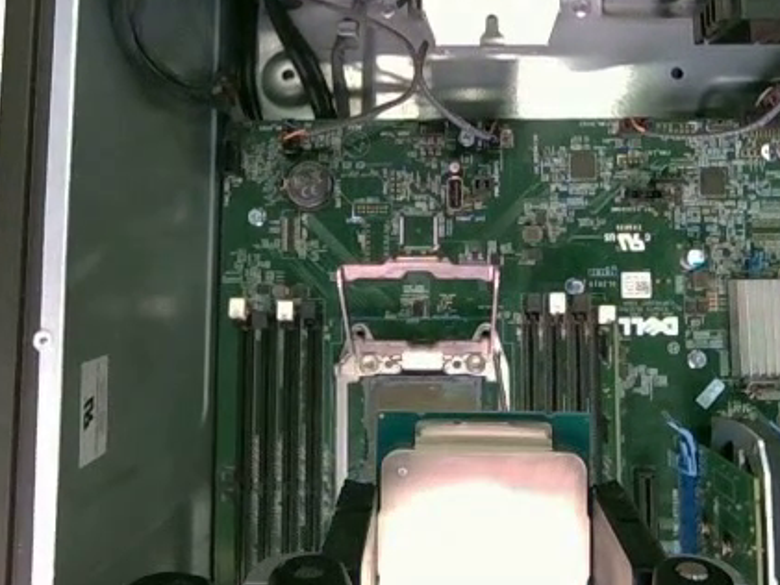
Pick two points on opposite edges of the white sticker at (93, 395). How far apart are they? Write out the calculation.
Physical size ≈ 3.0 cm
Edges: (92, 462), (95, 358)
Apparent size = √((95 - 92)² + (462 - 358)²) = 104 px
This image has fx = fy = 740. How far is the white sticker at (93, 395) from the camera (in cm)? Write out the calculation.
Distance from the camera = focal length · physical size / apparent size = 740 · 3.0 / 104 = 21.3 cm
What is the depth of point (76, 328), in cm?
20.5
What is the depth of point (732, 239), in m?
0.326
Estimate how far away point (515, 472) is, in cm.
14.6
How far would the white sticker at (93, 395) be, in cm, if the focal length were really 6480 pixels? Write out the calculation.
Distance from the camera = focal length · physical size / apparent size = 6480 · 3.0 / 104 = 186.9 cm
